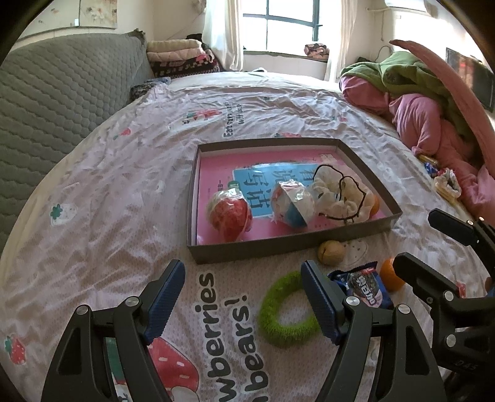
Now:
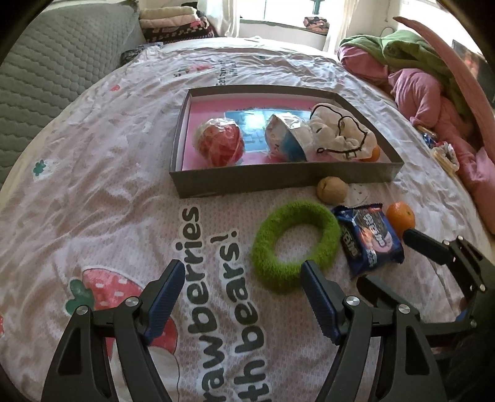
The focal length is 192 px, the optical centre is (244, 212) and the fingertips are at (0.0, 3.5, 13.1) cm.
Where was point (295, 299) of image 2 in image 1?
[294, 351]
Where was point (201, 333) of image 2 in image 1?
[218, 376]
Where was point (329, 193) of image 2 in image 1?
[327, 258]
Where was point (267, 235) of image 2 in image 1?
[271, 303]
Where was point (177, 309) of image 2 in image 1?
[199, 359]
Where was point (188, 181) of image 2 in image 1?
[203, 252]
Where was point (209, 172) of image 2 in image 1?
[222, 246]
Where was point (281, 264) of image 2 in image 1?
[282, 326]
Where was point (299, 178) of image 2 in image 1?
[302, 243]
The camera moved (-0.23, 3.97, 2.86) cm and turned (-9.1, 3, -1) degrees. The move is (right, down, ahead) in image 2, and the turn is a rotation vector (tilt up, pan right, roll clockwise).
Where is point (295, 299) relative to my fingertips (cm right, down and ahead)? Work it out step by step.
In image 1: (294, 351)
Lens distortion: too large to triangulate
Depth by eye: about 13.0 cm
Right of the camera: about 3.8 cm
Down from the camera: about 6.6 cm
From the fingertips = (right, down, depth) - fingertips = (3.8, 6.6, 13.0) - (0.0, 3.5, 13.1) = (3.8, 3.1, -0.1) cm
Would the fingertips close on that exact spot? no
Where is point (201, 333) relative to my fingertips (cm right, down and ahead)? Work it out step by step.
In image 1: (218, 376)
Lens distortion: too large to triangulate
Depth by eye: about 11.4 cm
Right of the camera: about -3.1 cm
Down from the camera: about 8.6 cm
From the fingertips = (right, down, depth) - fingertips = (-3.1, 8.6, 11.4) - (0.0, 3.5, 13.1) = (-3.1, 5.1, -1.7) cm
Would the fingertips close on that exact spot? no
